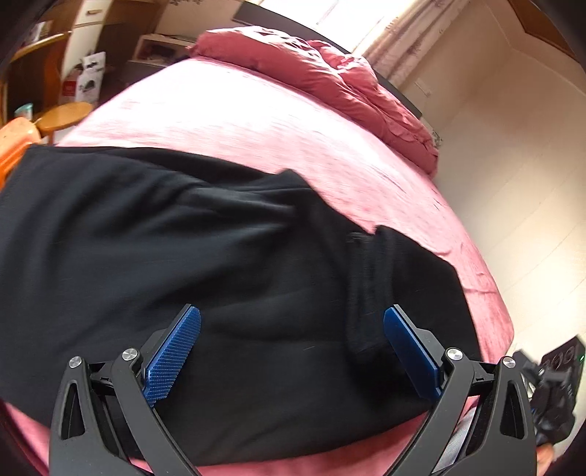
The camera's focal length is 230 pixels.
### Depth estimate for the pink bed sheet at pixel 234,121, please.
The pink bed sheet at pixel 234,121 sits about 12.3 in away.

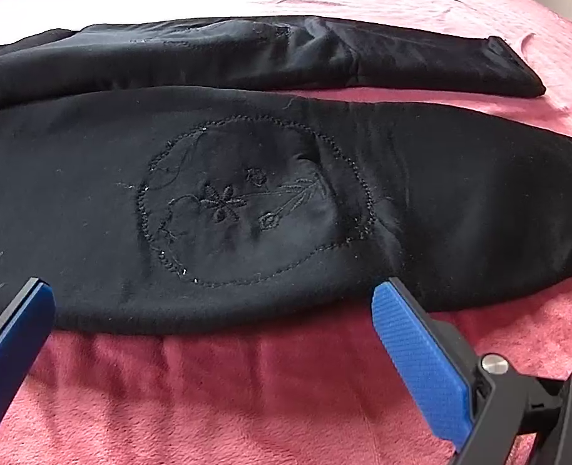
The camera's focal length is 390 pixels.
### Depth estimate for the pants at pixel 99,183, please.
The pants at pixel 99,183 sits about 8.6 in away.

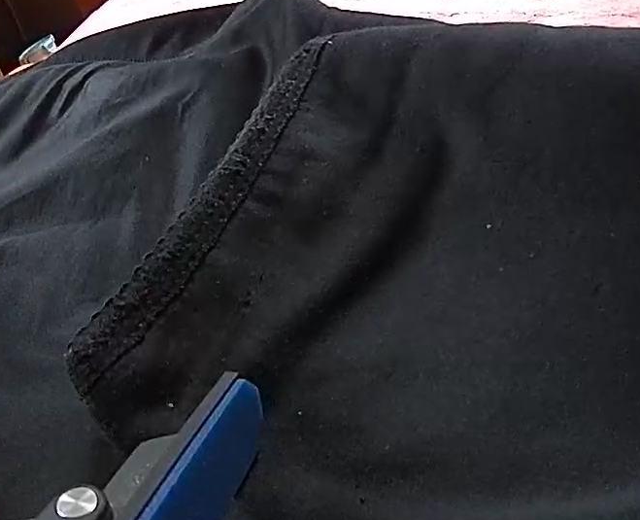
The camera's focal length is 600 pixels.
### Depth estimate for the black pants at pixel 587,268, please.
The black pants at pixel 587,268 sits about 4.7 in away.

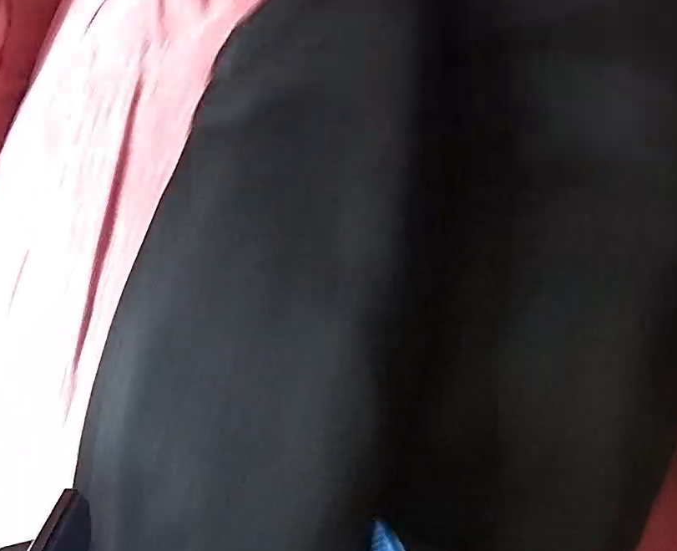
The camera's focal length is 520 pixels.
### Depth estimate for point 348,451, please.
Point 348,451 sits about 4.0 in away.

